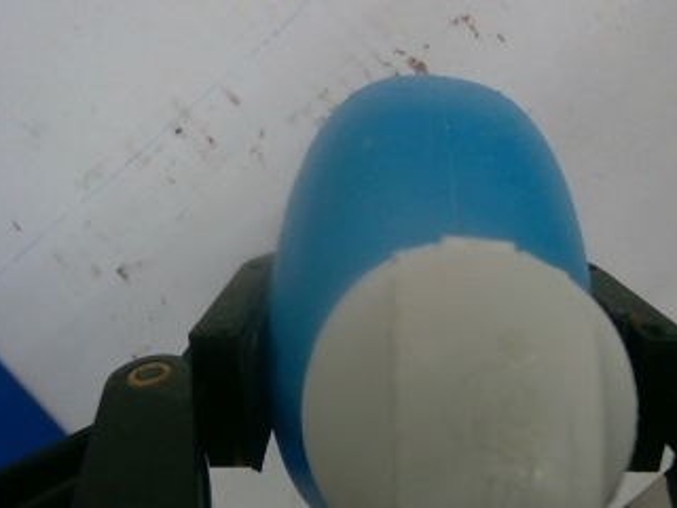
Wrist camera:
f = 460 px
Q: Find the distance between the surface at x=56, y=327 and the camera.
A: 239 mm
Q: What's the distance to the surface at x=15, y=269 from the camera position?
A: 240 mm
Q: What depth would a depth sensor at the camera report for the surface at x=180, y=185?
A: 235 mm
